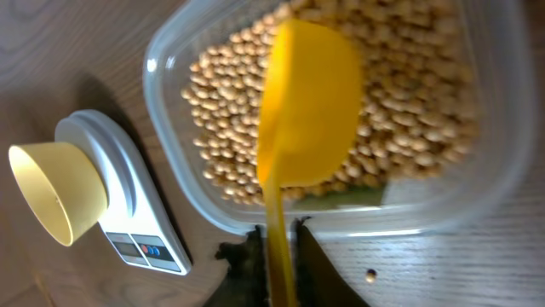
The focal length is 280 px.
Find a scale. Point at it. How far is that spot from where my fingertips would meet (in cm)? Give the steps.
Where the fingertips would meet: pixel (269, 253), depth ≈ 9.5 cm
Scale: pixel (134, 223), depth ≈ 33.0 cm
Ahead = object depth - fingertip depth = 33.0 - 9.5 = 23.5 cm
Right of the fingertips ≈ -16.2 cm
Down from the fingertips ≈ 5.0 cm
Distance = sqrt(ahead^2 + right^2 + down^2) = sqrt(23.5^2 + (-16.2)^2 + 5.0^2) = 29.0 cm
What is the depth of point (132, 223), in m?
0.33
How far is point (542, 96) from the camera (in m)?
0.12
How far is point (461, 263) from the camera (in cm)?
16.8
